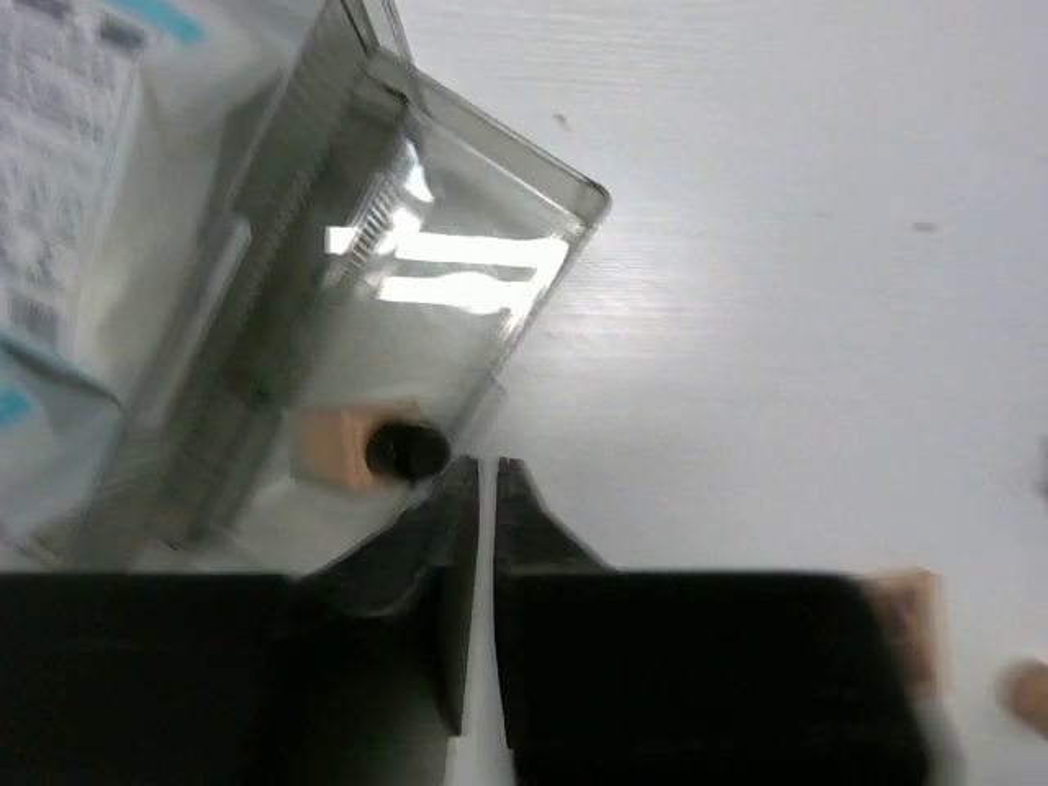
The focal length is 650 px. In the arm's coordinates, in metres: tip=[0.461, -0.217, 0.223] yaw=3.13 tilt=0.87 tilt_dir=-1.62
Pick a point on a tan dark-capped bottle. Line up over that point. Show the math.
Tan dark-capped bottle: at (352, 451)
Spot straight below the gripper: (487, 423)
Offset right in the image ≈ -0.048 m
Offset up in the image ≈ -0.004 m
Image right, in the arm's axes = (cos(yaw), sin(yaw)) = (cos(3.13), sin(3.13)) = (-1.000, 0.012)
Image up, in the arm's axes = (-sin(yaw), cos(yaw)) = (-0.012, -1.000)
Move = offset right × image right + offset up × image up = -0.048 × (-1.000, 0.012) + (-0.004) × (-0.012, -1.000) = (0.048, 0.003) m
Target = tip + move = (0.461, -0.217) + (0.048, 0.003) = (0.509, -0.214) m
Distance to move = √(0.048² + 0.003²) = 0.048 m
Lined up already (within 0.02 m)? 0.048 ≥ 0.02, so no
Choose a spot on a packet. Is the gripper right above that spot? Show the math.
Packet: at (66, 148)
Spot straight below the gripper: (487, 423)
Offset right in the image ≈ -0.129 m
Offset up in the image ≈ 0.092 m
Image right, in the arm's axes = (cos(yaw), sin(yaw)) = (cos(3.13), sin(3.13)) = (-1.000, 0.012)
Image up, in the arm's axes = (-sin(yaw), cos(yaw)) = (-0.012, -1.000)
Move = offset right × image right + offset up × image up = -0.129 × (-1.000, 0.012) + 0.092 × (-0.012, -1.000) = (0.128, -0.094) m
Target = tip + move = (0.461, -0.217) + (0.128, -0.094) = (0.589, -0.311) m
Distance to move = √(0.128² + (-0.094)²) = 0.159 m
Lined up (within 0.02 m)? 0.159 ≥ 0.02, so no
